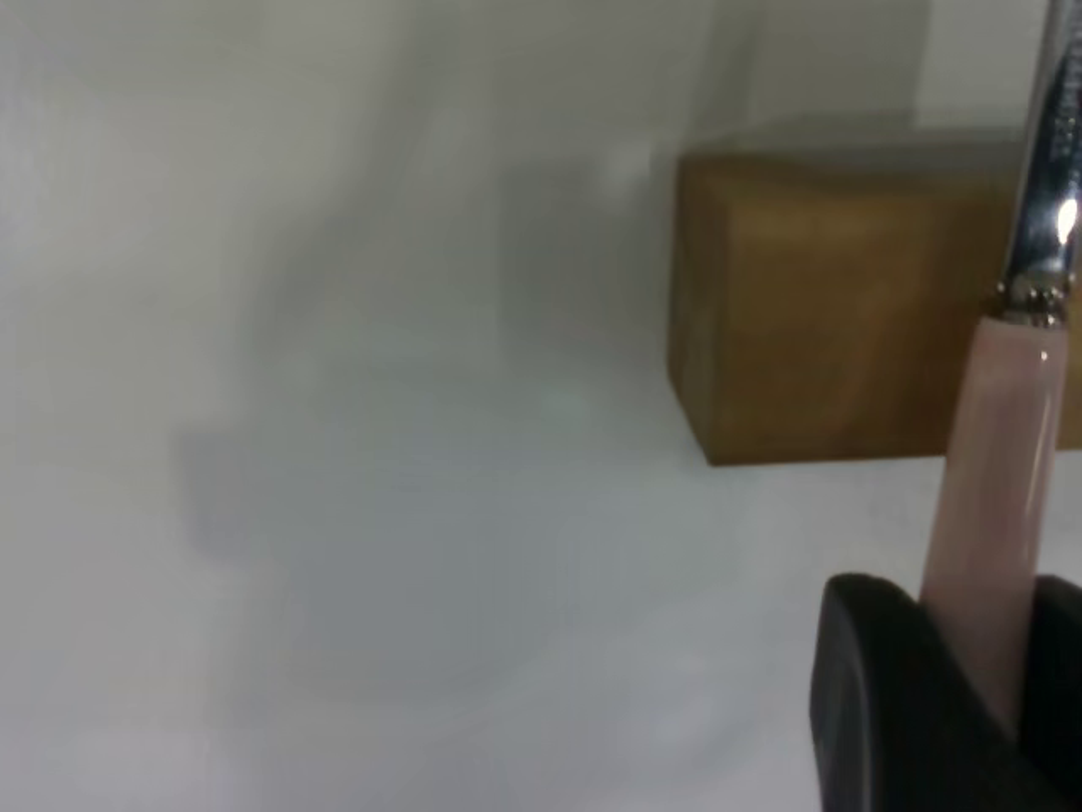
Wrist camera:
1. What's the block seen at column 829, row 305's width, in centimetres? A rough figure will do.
4 centimetres.
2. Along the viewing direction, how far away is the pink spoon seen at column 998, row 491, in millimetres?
109 millimetres.
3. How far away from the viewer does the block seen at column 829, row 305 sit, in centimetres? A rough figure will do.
11 centimetres.
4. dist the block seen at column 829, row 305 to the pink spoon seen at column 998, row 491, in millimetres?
26 millimetres.
